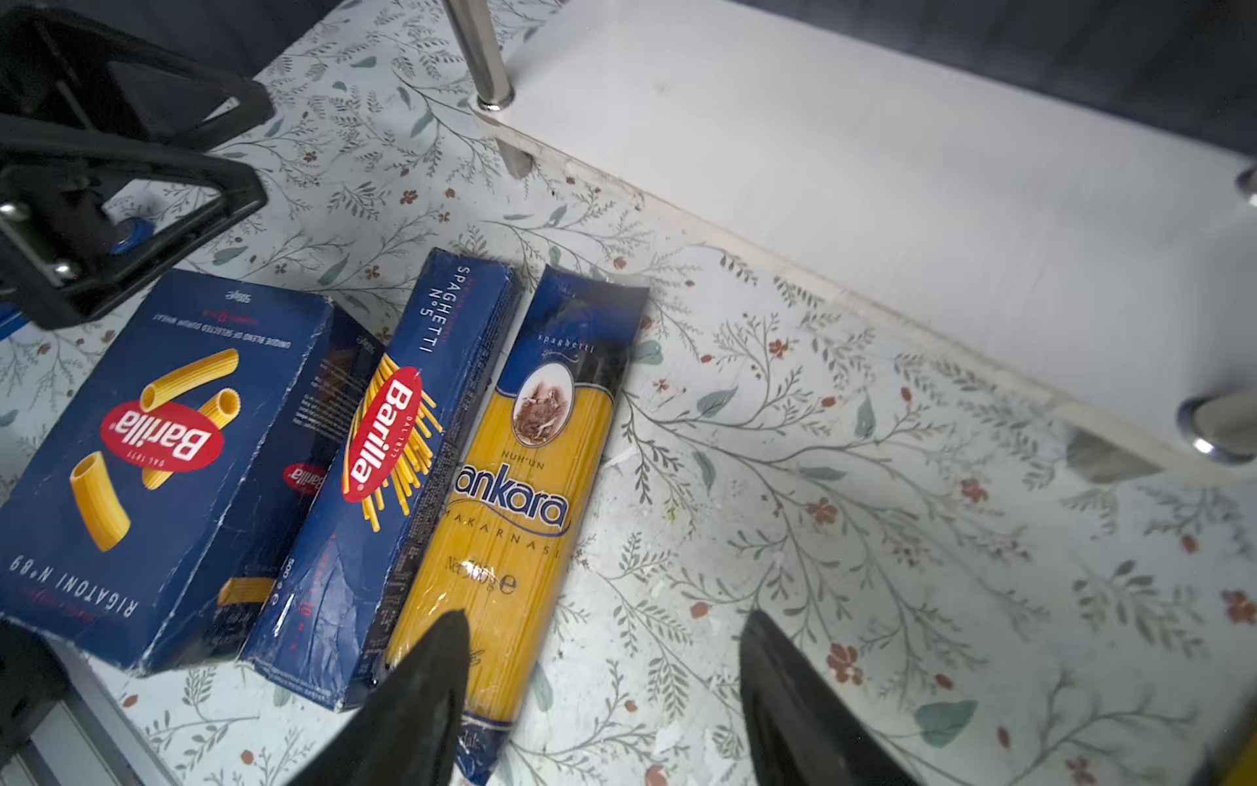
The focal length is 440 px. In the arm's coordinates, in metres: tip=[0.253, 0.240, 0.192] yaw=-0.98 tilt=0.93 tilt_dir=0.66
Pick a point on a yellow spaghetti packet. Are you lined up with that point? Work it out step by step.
Yellow spaghetti packet: at (504, 538)
Where the gripper would land if lowered straight down: (630, 622)
Gap right in the image ≈ -0.070 m
Gap up in the image ≈ 0.042 m
Image right, in the arm's axes = (cos(yaw), sin(yaw)) = (cos(-0.98), sin(-0.98)) = (0.557, -0.830)
Image up, in the arm's axes = (-sin(yaw), cos(yaw)) = (0.830, 0.557)
Move = gap right · image right + gap up · image up = -0.070 · (0.557, -0.830) + 0.042 · (0.830, 0.557) = (-0.004, 0.081) m
Target = tip + move = (0.253, 0.240) + (-0.004, 0.081) = (0.249, 0.321) m
Distance to move = √((-0.004)² + 0.081²) = 0.081 m
Lined up (within 0.02 m)? 0.081 ≥ 0.02, so no
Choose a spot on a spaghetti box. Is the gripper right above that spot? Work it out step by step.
Spaghetti box: at (316, 645)
Where the gripper would land if lowered straight down: (630, 622)
Gap right in the image ≈ -0.164 m
Gap up in the image ≈ -0.008 m
Image right, in the arm's axes = (cos(yaw), sin(yaw)) = (cos(-0.98), sin(-0.98)) = (0.557, -0.830)
Image up, in the arm's axes = (-sin(yaw), cos(yaw)) = (0.830, 0.557)
Move = gap right · image right + gap up · image up = -0.164 · (0.557, -0.830) + (-0.008) · (0.830, 0.557) = (-0.098, 0.132) m
Target = tip + move = (0.253, 0.240) + (-0.098, 0.132) = (0.155, 0.372) m
Distance to move = √((-0.098)² + 0.132²) = 0.164 m
Lined up (within 0.02 m)? 0.164 ≥ 0.02, so no
